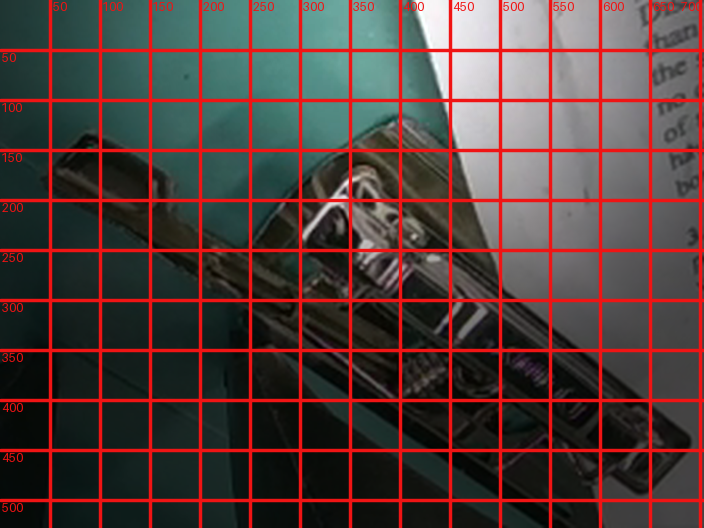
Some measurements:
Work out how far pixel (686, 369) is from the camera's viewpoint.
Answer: about 17.0 cm
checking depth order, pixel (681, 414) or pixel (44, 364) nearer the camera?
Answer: pixel (44, 364)
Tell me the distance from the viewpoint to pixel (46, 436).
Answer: about 14.1 cm
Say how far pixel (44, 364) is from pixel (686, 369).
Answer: about 9.8 cm
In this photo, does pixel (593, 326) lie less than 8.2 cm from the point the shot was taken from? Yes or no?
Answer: no
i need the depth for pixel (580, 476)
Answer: about 16.6 cm
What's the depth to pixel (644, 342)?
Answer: about 16.6 cm
